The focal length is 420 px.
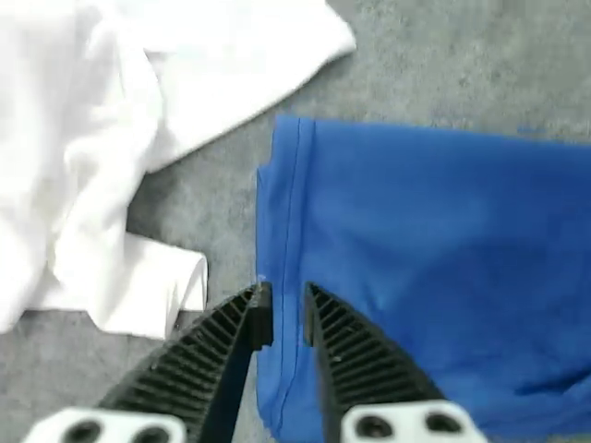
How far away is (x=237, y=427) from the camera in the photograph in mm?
203

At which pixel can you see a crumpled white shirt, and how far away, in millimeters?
(84,138), 208 millimeters

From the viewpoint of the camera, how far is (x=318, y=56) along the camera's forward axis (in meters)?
0.21

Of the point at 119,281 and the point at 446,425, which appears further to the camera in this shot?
the point at 119,281

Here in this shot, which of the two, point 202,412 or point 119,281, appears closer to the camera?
point 202,412

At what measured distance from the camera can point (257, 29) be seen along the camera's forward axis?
0.21 metres

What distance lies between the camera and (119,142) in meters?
0.20

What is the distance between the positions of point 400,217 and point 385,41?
0.09m

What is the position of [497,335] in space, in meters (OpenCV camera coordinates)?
(0.100, 0.056, 0.200)

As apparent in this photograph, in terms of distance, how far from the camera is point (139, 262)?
199 mm

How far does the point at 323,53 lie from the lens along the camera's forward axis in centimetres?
20.7

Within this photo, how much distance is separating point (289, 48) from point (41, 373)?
0.20 meters

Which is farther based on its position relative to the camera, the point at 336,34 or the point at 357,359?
the point at 336,34

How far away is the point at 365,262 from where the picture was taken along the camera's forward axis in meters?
0.20

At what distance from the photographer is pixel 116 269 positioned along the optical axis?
0.19 metres

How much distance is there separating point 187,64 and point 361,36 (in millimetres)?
87

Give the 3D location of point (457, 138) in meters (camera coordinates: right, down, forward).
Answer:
(0.081, -0.037, 0.198)

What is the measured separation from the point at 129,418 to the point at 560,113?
22.7 centimetres
